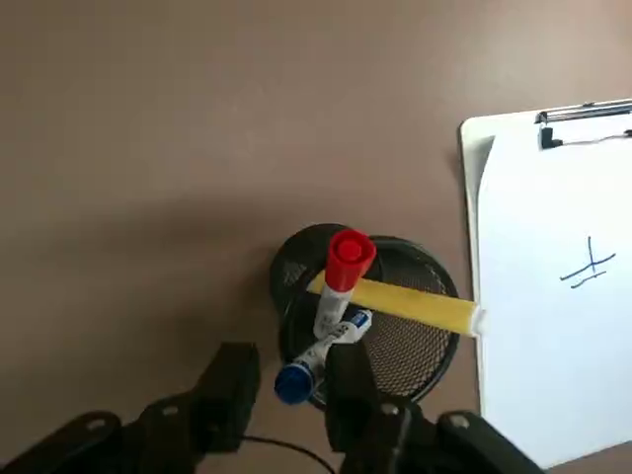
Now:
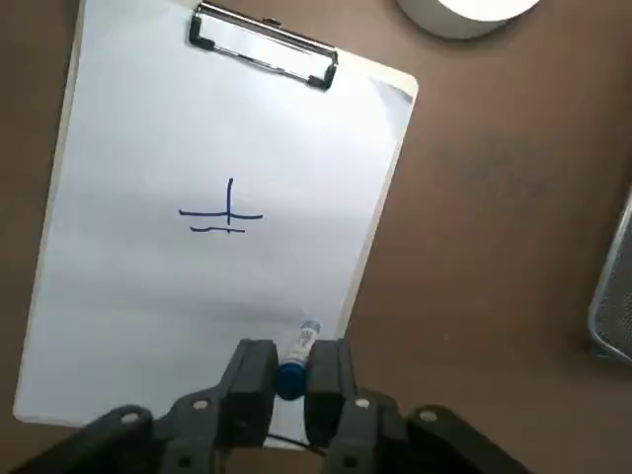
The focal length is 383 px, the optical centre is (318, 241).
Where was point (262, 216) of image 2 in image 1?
[615, 254]
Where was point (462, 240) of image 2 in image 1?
out of view
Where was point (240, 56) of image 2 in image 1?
[581, 142]
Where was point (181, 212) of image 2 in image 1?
[561, 279]
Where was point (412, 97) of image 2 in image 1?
out of view
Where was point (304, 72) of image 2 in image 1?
[621, 130]
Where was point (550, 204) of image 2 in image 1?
out of view
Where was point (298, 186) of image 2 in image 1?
out of view
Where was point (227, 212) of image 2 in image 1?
[591, 263]
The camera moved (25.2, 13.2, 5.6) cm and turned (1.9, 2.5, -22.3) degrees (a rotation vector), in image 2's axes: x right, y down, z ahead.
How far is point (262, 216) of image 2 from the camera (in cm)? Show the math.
Match in image 1: (615, 254)
Lens distortion: small
Corrected for the turn = (615, 254) rotated by (-1.9, -2.5, 22.3) degrees = (563, 372)
Parallax in x = 563 − 262 = 301 px
Pixels from centre = 563 − 318 = 245 px
Depth = (focal length × move right − pixels from centre × move ahead) ÷ parallax = (383 × 25.2 − 245 × 5.6) ÷ 301 = (9651.6 − 1372) ÷ 301 = 8279.6 ÷ 301 = 27.5 cm
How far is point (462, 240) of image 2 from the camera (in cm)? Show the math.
Match in image 1: out of view, so can't triangulate
Depth ≈ 30.8 cm
